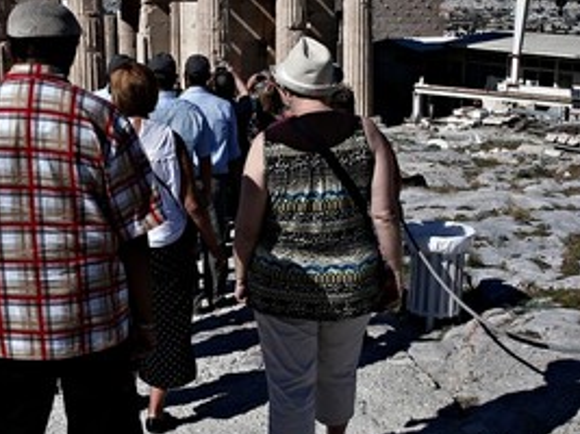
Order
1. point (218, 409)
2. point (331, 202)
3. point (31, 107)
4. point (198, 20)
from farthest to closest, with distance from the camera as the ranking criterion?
point (198, 20)
point (218, 409)
point (331, 202)
point (31, 107)

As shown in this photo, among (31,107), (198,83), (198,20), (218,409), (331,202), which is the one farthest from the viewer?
(198,20)

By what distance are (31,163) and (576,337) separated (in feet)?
14.7

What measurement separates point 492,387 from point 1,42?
16127 mm

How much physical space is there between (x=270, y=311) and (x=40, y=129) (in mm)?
1428

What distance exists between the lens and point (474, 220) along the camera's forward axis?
10.8 meters

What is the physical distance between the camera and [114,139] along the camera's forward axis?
3.30m

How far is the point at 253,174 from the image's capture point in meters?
4.11

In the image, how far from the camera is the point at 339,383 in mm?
4447

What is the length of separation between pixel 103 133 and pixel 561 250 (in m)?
6.90

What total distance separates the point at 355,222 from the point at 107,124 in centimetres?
130

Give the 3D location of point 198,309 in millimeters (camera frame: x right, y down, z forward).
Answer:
(-712, 718, 7323)

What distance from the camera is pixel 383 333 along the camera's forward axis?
22.7 feet

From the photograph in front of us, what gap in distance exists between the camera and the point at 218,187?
7.21 meters

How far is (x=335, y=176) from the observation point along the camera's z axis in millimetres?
4072

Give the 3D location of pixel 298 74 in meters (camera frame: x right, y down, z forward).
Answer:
(0.04, -0.62, 4.12)

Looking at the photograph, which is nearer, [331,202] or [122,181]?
[122,181]

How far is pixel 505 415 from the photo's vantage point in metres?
5.53

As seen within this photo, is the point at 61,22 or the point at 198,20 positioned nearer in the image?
the point at 61,22

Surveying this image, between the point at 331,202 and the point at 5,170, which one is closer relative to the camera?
the point at 5,170

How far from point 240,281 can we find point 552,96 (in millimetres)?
26320

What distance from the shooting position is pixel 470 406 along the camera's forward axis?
18.7ft

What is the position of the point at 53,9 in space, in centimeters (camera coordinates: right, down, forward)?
(-85, -74, 332)
